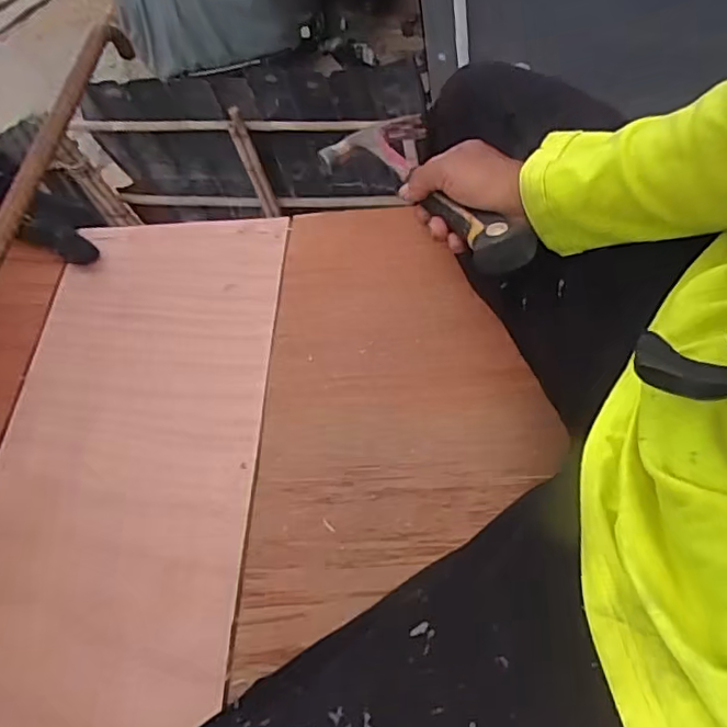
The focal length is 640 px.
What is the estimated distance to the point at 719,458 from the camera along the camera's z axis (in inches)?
11.63

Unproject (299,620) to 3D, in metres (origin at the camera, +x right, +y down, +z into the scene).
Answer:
(-0.042, 0.188, 0.514)

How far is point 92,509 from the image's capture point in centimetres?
58.8

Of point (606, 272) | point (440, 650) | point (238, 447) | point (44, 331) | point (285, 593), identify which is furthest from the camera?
point (44, 331)

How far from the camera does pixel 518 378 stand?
564 mm

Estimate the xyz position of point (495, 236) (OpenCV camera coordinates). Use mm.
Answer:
(94, -91, 437)

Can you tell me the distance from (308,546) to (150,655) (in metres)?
0.13

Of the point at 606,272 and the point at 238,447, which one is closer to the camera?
the point at 606,272

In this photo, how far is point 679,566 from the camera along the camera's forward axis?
0.31m

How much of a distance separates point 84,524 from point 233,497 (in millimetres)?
119

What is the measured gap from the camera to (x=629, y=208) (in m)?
0.40

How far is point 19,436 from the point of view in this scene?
0.63 meters

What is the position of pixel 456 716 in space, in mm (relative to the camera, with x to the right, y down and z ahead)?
(48, 169, 326)

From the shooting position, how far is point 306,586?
52.4 centimetres

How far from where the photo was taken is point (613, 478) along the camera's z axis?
360mm

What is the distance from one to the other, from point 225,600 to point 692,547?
358 mm

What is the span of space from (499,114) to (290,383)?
1.109 feet

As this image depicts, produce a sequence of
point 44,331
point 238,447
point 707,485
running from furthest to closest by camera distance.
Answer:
point 44,331
point 238,447
point 707,485

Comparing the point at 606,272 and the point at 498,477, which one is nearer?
the point at 606,272

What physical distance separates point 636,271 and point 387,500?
0.27m

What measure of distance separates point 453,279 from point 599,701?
0.39 metres

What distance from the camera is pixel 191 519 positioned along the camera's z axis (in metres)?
0.57

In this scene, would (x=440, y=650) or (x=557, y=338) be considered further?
(x=557, y=338)
